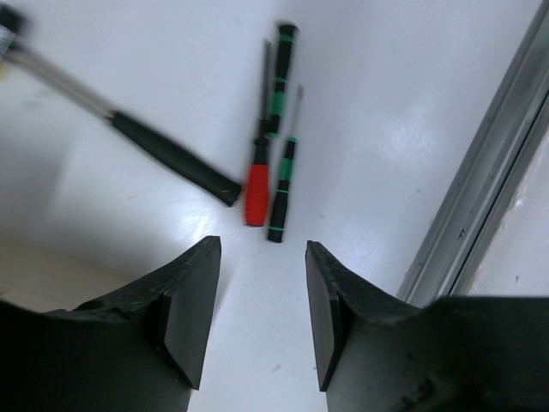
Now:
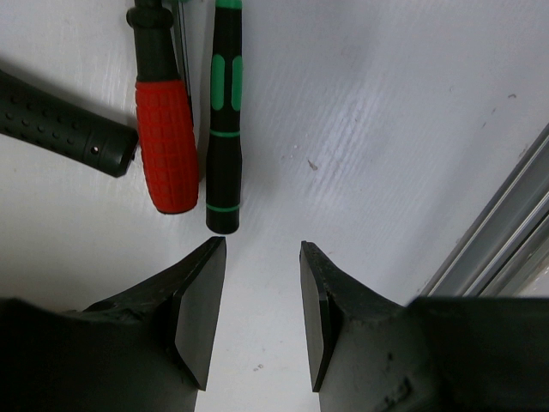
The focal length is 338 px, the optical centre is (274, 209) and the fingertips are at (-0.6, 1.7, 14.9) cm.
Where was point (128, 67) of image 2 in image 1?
[245, 160]
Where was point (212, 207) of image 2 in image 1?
[271, 227]
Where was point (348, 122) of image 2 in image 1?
[339, 196]
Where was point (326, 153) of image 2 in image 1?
[328, 209]
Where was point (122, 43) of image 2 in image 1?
[245, 150]
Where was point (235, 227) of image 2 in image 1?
[280, 241]
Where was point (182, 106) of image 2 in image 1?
[267, 175]
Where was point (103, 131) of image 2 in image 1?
[231, 184]
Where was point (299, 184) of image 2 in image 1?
[314, 225]
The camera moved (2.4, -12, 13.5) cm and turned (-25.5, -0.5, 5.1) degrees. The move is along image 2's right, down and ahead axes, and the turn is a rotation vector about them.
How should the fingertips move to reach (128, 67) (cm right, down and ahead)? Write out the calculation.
Same point in image 1: (245, 160)
Lens distortion: small
With the camera's turn undone = (245, 160) rotated by (25.5, 0.5, -5.1) degrees = (230, -13)
Parallax in x = 230 - 128 = 102 px
Pixels from centre = 230 - 274 = -44 px
Depth = (focal length · move right - pixels from centre · move ahead) / parallax = (338 · 2.4 - (-44) · 13.5) / 102 = (811.2 - (-594)) / 102 = 1405.2 / 102 = 13.8 cm
Right of the camera = (x - centre x) · depth / focal length = (128 - 274) · 13.8 / 338 = -6.0 cm
Down from the camera = (y - centre y) · depth / focal length = (67 - 209) · 13.8 / 338 = -5.8 cm
Offset = (right, down, depth) - fingertips = (-6.0, -5.8, 13.8) - (-0.6, 1.7, 14.9) = (-5.4, -7.5, -1.1) cm
Between the fingers? no
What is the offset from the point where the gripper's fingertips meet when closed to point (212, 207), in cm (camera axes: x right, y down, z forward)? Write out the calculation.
Same point in image 1: (271, 227)
Lens distortion: small
With the camera's turn undone = (271, 227) rotated by (25.5, 0.5, -5.1) degrees = (268, 70)
Parallax in y = 70 - 207 = -137 px
Pixels from centre = 70 - 209 = -139 px
Depth = (focal length · move down - pixels from centre · move ahead) / parallax = (338 · (-12) - (-139) · 13.5) / (-137) = (-4056 - (-1876.5)) / (-137) = -2179.5 / (-137) = 15.9 cm
Right of the camera = (x - centre x) · depth / focal length = (212 - 274) · 15.9 / 338 = -2.9 cm
Down from the camera = (y - centre y) · depth / focal length = (207 - 209) · 15.9 / 338 = -0.1 cm
Offset = (right, down, depth) - fingertips = (-2.9, -0.1, 15.9) - (-0.6, 1.7, 14.9) = (-2.3, -1.8, 1.0) cm
Between the fingers? no
